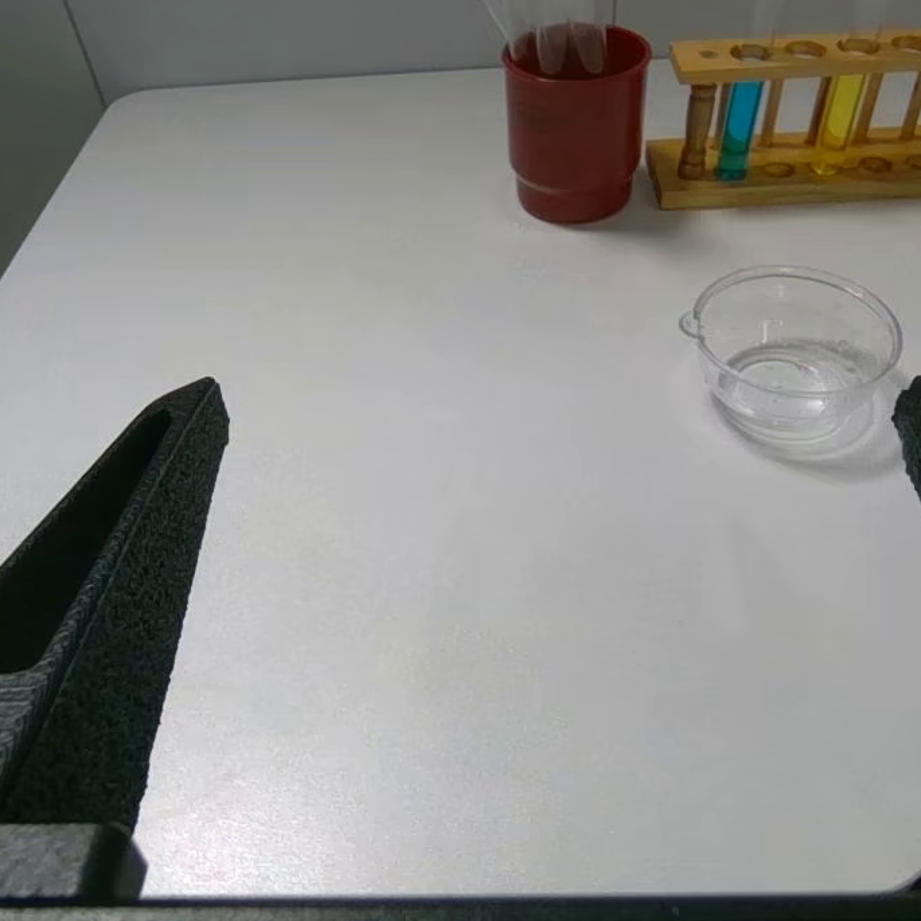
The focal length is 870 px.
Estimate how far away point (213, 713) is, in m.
0.310
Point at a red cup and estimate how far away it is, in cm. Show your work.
Pixel: (576, 109)
Opposite edges: (576, 54), (589, 220)
Size in pixels = √((589 − 576)² + (220 − 54)²) = 167 px
Physical size ≈ 9.0 cm
Depth = focal length × physical size / size in pixels = 870 × 9.0 / 167 = 46.9 cm
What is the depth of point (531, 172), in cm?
50.3
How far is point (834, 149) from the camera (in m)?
0.520
